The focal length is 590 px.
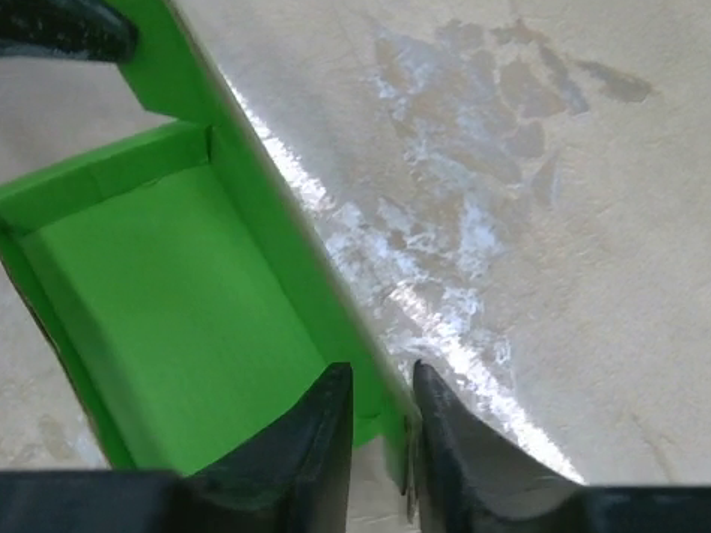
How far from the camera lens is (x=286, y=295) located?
0.222 meters

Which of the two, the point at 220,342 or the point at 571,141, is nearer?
the point at 220,342

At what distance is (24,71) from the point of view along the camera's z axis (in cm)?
24.6

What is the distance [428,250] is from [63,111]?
0.156 metres

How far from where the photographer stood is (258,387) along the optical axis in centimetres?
21.4

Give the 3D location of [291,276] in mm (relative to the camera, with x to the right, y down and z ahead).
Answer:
(-23, 4, 219)

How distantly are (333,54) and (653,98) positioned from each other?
13.5cm

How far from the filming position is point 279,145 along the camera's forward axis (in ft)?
0.789

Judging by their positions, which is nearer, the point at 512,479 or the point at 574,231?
the point at 512,479

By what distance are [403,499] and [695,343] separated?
0.132m

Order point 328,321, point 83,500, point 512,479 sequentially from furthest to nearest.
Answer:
point 328,321, point 512,479, point 83,500

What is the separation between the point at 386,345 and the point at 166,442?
88 millimetres

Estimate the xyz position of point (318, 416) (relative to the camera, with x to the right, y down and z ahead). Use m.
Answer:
(-0.007, 0.027, 0.103)

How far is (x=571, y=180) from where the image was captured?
23.8 centimetres

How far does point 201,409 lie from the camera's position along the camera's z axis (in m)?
0.211

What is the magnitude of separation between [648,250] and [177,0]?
0.715ft

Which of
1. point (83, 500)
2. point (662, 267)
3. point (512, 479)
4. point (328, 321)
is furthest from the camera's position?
point (662, 267)

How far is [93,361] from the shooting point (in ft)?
0.713

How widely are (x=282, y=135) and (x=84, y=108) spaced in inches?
3.13

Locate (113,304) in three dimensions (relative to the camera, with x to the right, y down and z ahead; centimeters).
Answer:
(-8.9, 1.4, 21.9)

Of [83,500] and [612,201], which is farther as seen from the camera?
[612,201]

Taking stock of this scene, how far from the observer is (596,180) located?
0.237 metres

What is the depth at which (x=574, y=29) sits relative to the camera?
24.9 centimetres
